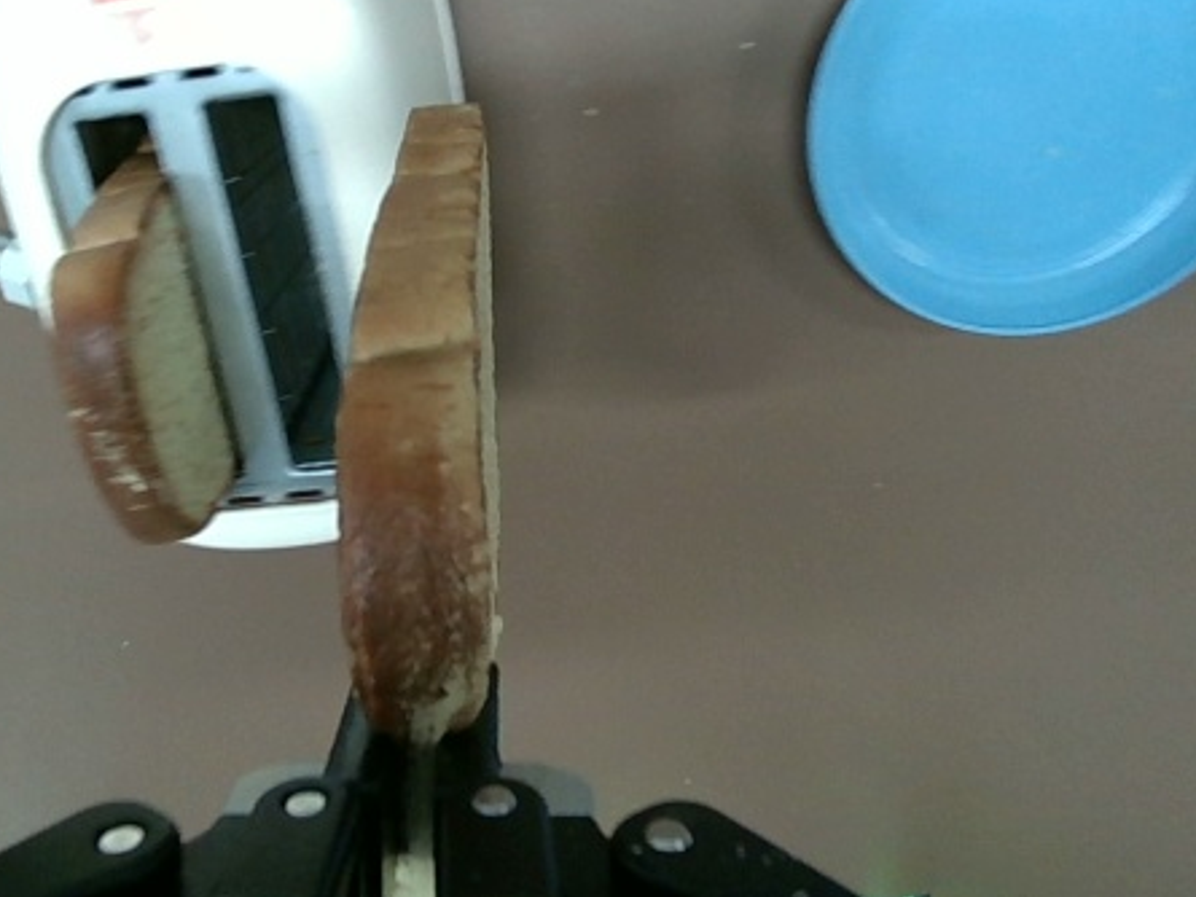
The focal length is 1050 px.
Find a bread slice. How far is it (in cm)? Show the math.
Pixel: (133, 347)
Edges: (96, 199), (178, 538)
Size in pixels = √((178 − 96)² + (538 − 199)²) = 349 px
Physical size ≈ 10.4 cm
Depth = focal length × physical size / size in pixels = 1050 × 10.4 / 349 = 31.3 cm
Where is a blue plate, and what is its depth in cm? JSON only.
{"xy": [1062, 79], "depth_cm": 44.1}
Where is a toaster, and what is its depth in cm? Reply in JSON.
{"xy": [245, 17], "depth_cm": 30.0}
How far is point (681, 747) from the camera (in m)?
0.604
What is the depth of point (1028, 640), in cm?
55.9
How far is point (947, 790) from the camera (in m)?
0.603
